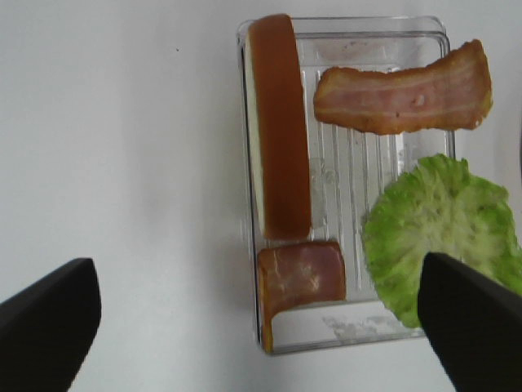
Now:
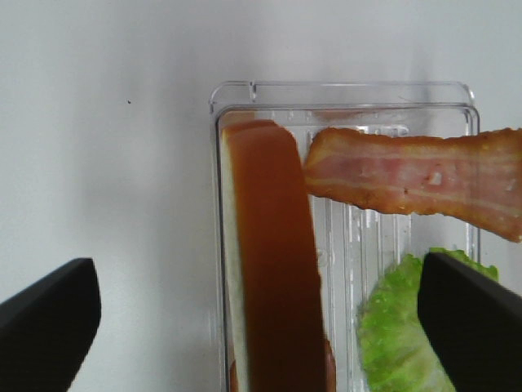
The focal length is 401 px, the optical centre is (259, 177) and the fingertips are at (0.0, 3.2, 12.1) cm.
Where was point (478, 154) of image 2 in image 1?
[449, 71]
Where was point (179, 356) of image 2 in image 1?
[218, 250]
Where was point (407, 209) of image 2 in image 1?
[399, 129]
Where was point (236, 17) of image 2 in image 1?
out of view
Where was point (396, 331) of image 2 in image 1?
[395, 235]
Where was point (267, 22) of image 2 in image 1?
out of view
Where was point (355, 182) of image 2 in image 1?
[356, 110]
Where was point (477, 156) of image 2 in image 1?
[448, 72]
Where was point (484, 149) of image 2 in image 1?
[452, 65]
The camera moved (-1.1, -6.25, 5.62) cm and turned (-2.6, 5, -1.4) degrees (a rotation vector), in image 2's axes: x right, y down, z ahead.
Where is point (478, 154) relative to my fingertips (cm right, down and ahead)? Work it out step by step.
In image 1: (449, 71)
Lens distortion: small
With the camera's turn undone = (449, 71) rotated by (2.6, -5, 1.4) degrees = (412, 60)
Parallax in y = 60 - 154 = -94 px
Pixels from centre = 60 - 177 = -117 px
Depth = (focal length * move down - pixels from centre * move ahead) / parallax = (401 * (-6.25) - (-117) * 5.62) / (-94) = (-2506.25 - (-657.54)) / (-94) = -1848.71 / (-94) = 19.7 cm
Right of the camera: about 10.6 cm
Down from the camera: about -1.1 cm
Offset = (right, down, depth) - fingertips = (10.6, -1.1, 19.7) - (0.0, 3.2, 12.1) = (10.6, -4.3, 7.6) cm
If I closed now, would that point be between the fingertips? no
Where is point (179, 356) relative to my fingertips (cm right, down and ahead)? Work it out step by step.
In image 1: (218, 250)
Lens distortion: small
With the camera's turn undone = (218, 250) rotated by (2.6, -5, 1.4) degrees = (181, 231)
Parallax in y = 231 - 356 = -125 px
Pixels from centre = 231 - 177 = 54 px
Depth = (focal length * move down - pixels from centre * move ahead) / parallax = (401 * (-6.25) - 54 * 5.62) / (-125) = (-2506.25 - 303.48) / (-125) = -2809.73 / (-125) = 22.5 cm
Right of the camera: about -4.4 cm
Down from the camera: about 9.9 cm
Offset = (right, down, depth) - fingertips = (-4.4, 9.9, 22.5) - (0.0, 3.2, 12.1) = (-4.4, 6.7, 10.4) cm
If I closed now, would that point be between the fingertips? no
